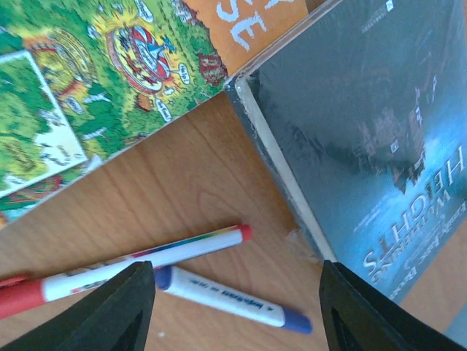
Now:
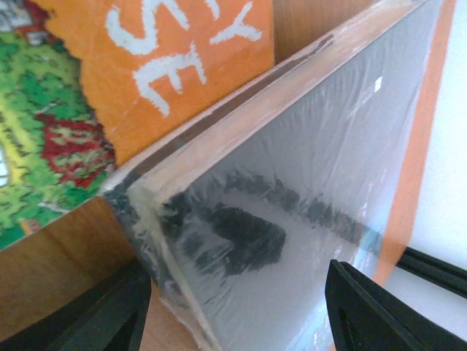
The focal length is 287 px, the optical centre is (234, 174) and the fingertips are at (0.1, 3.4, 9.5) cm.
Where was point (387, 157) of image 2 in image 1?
[434, 65]
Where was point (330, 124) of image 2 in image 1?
[346, 36]
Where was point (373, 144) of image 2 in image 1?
[405, 52]
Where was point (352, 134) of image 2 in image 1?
[372, 44]
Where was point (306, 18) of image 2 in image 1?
out of view
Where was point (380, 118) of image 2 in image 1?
[405, 30]
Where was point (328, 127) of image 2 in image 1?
[345, 39]
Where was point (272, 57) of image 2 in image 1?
[306, 10]
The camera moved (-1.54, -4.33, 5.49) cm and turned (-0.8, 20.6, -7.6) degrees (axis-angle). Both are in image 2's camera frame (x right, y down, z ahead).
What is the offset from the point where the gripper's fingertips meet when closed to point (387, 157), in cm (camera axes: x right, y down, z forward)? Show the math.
In image 1: (434, 65)
Lens distortion: small
Without the rotation = (434, 65) rotated by (0.8, -20.6, 7.6) degrees = (318, 95)
Shift in x = 318 - 387 = -69 px
Pixels from centre = 318 - 234 = 84 px
Depth = (focal length * move right - pixels from centre * move ahead) / shift = (287 * (-1.54) - 84 * 5.49) / (-69) = (-441.98 - 461.16) / (-69) = -903.14 / (-69) = 13.1 cm
Right of the camera = (x - centre x) * depth / focal length = (387 - 234) * 13.1 / 287 = 7.0 cm
Down from the camera = (y - centre y) * depth / focal length = (157 - 174) * 13.1 / 287 = -0.8 cm
From the fingertips = (right, down, depth) - fingertips = (7.0, -0.8, 13.1) - (0.1, 3.4, 9.5) = (6.9, -4.2, 3.6) cm
Would closing now pinch that exact spot? no
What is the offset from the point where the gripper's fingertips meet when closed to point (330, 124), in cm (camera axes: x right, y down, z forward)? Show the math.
In image 1: (346, 36)
Lens distortion: small
Without the rotation = (346, 36) rotated by (0.8, -20.6, 7.6) degrees = (254, 50)
Shift in x = 254 - 330 = -76 px
Pixels from centre = 254 - 234 = 20 px
Depth = (focal length * move right - pixels from centre * move ahead) / shift = (287 * (-1.54) - 20 * 5.49) / (-76) = (-441.98 - 109.8) / (-76) = -551.78 / (-76) = 7.3 cm
Right of the camera = (x - centre x) * depth / focal length = (330 - 234) * 7.3 / 287 = 2.4 cm
Down from the camera = (y - centre y) * depth / focal length = (124 - 174) * 7.3 / 287 = -1.3 cm
From the fingertips = (right, down, depth) - fingertips = (2.4, -1.3, 7.3) - (0.1, 3.4, 9.5) = (2.3, -4.7, -2.2) cm
Would closing now pinch that exact spot? no
